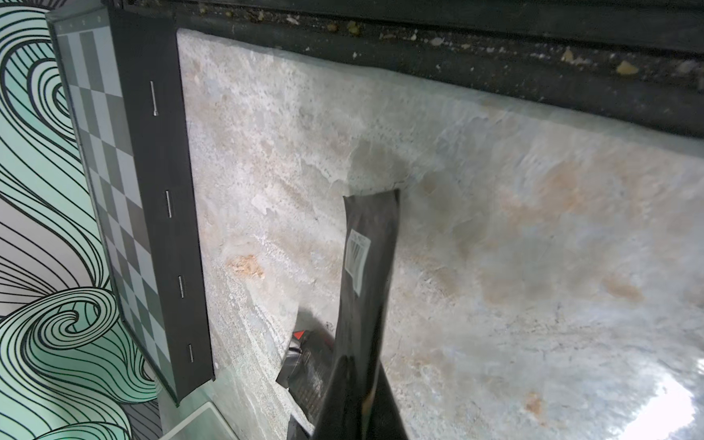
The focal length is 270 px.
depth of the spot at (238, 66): 0.167 m
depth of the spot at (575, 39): 0.080 m
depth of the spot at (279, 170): 0.167 m
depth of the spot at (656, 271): 0.081 m
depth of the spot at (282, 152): 0.162 m
